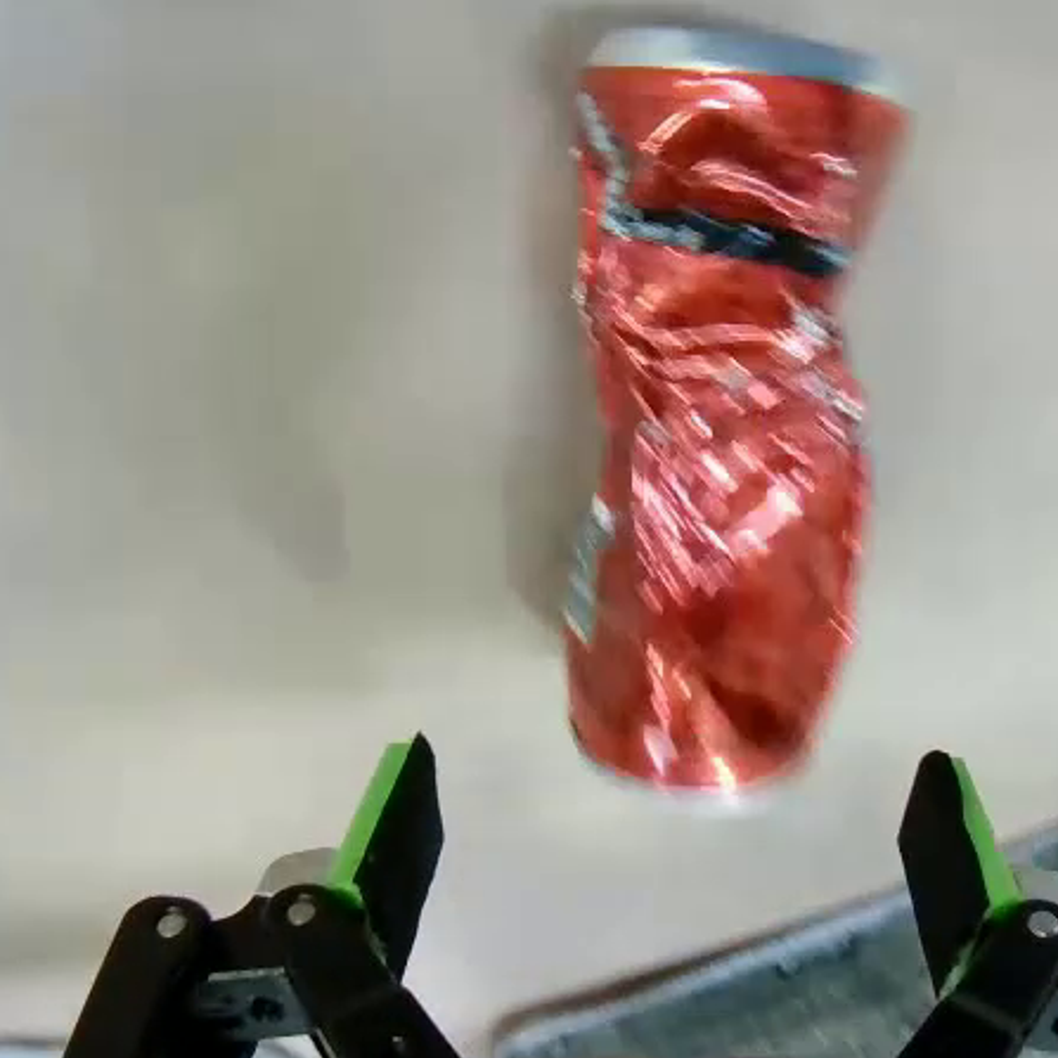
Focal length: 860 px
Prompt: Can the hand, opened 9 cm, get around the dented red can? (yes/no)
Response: yes

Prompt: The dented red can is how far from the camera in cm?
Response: From where the picture was taken, the dented red can is about 12.2 cm away.

